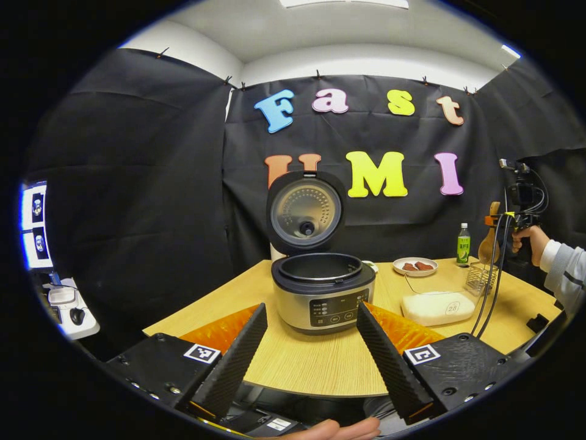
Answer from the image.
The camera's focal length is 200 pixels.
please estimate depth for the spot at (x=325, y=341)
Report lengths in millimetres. Roughly 309 millimetres.
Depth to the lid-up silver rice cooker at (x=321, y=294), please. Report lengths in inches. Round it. Roughly 12 inches.
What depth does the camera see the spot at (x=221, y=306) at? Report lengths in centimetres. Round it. Roughly 47 centimetres.
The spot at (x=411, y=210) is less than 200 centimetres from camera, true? Yes.
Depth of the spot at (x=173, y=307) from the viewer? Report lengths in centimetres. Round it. Roughly 73 centimetres.
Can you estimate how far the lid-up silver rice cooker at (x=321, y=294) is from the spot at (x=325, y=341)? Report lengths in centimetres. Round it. Roughly 13 centimetres.
